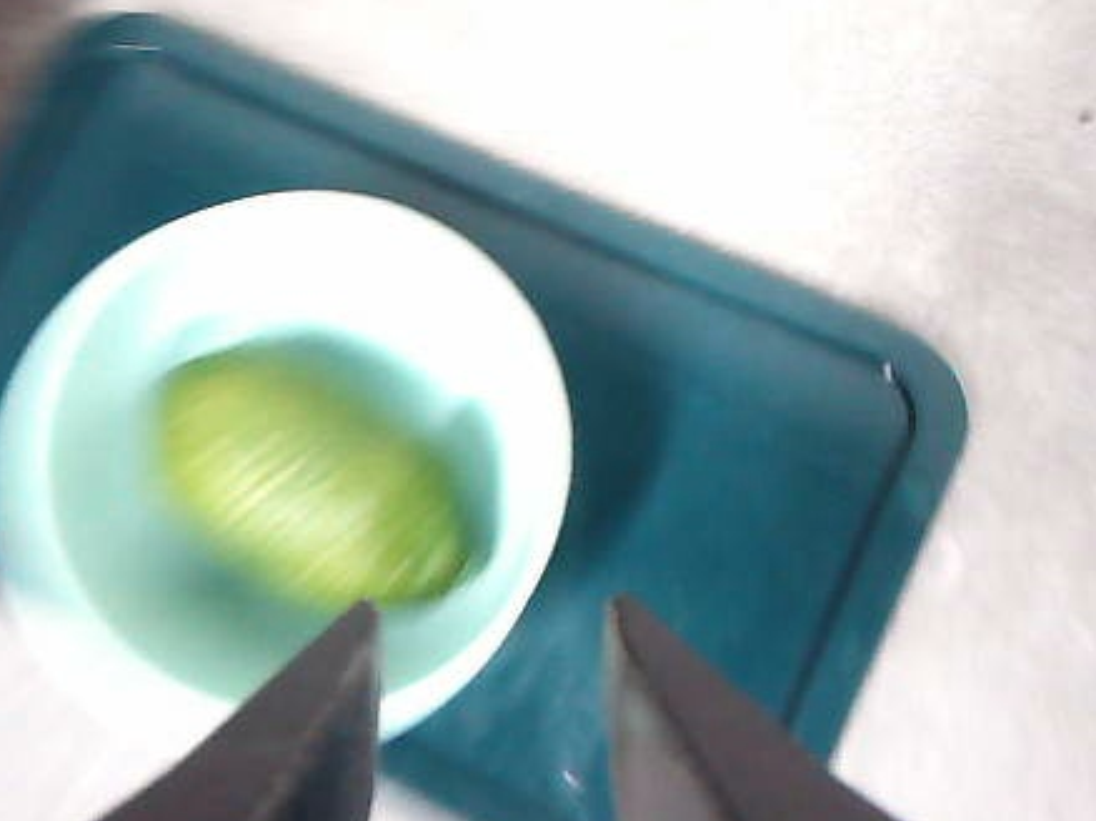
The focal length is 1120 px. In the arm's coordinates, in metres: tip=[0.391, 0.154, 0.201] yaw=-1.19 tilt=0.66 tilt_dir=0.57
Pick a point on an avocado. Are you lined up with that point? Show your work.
Avocado: at (314, 476)
Going straight down, the gripper lands at: (581, 665)
Error right in the image ≈ -0.054 m
Error up in the image ≈ 0.038 m
Image right, in the arm's axes = (cos(yaw), sin(yaw)) = (cos(-1.19), sin(-1.19)) = (0.372, -0.928)
Image up, in the arm's axes = (-sin(yaw), cos(yaw)) = (0.928, 0.372)
Move = error right · image right + error up · image up = -0.054 · (0.372, -0.928) + 0.038 · (0.928, 0.372) = (0.015, 0.064) m
Goal = tip + move = (0.391, 0.154) + (0.015, 0.064) = (0.406, 0.218) m
Distance to move = √(0.015² + 0.064²) = 0.066 m
Lined up (within 0.02 m)? 0.066 ≥ 0.02, so no
